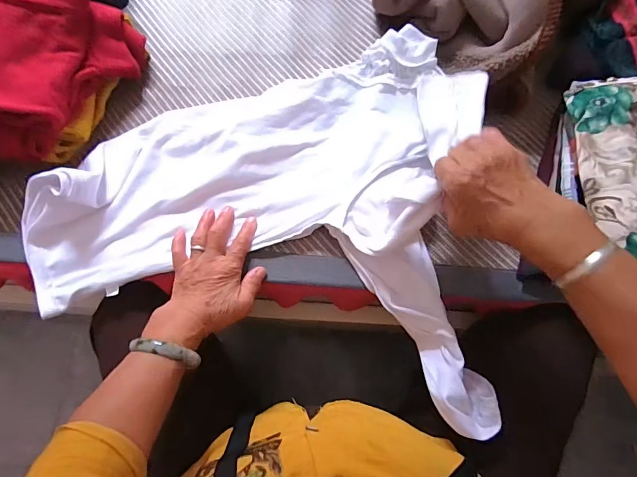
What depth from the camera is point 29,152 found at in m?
0.489

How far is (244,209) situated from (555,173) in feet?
1.325

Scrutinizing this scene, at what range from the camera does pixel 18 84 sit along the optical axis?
0.448 m

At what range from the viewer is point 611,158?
0.428m

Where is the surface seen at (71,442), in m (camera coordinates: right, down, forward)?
(-0.190, 0.157, 0.297)

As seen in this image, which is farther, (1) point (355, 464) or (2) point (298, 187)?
(2) point (298, 187)

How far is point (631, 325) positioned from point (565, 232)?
0.082m

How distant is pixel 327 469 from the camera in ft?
1.081

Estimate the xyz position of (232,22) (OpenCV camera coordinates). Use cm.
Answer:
(-13.7, -34.4, 62.1)

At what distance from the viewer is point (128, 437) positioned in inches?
12.67

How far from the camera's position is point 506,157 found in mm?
363

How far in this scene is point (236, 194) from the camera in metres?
0.519

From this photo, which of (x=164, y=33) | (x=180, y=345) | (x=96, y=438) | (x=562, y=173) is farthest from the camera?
(x=164, y=33)

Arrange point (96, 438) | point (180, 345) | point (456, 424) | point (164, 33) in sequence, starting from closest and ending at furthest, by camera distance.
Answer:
1. point (96, 438)
2. point (180, 345)
3. point (456, 424)
4. point (164, 33)

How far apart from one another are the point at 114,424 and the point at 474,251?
439 mm

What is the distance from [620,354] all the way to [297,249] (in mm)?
338

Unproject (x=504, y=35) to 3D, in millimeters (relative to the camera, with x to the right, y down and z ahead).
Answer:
(245, -269, 525)

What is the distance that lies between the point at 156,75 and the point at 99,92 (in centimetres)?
9.1

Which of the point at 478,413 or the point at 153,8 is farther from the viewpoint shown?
the point at 153,8

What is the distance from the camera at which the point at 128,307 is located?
51.1 centimetres

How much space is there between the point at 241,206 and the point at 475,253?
31.1 centimetres

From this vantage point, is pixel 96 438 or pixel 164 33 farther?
pixel 164 33

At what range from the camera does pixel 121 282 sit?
469mm
